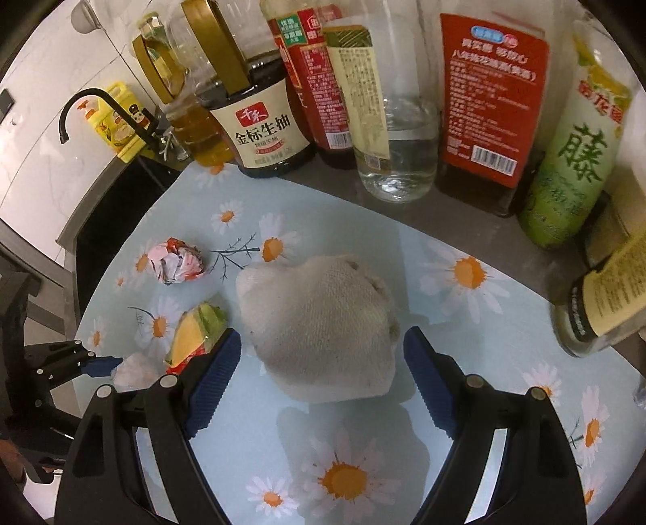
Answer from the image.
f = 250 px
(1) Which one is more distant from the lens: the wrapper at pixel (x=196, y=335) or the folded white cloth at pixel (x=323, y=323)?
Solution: The wrapper
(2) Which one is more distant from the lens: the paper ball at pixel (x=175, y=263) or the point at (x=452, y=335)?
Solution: The paper ball at pixel (x=175, y=263)
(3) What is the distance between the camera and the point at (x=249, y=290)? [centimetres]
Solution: About 13.0 cm
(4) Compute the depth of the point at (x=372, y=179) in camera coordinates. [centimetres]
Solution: About 17.3 cm
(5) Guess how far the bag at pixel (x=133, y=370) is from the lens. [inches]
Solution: About 5.7 in
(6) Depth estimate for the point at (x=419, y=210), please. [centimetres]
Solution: About 17.7 cm
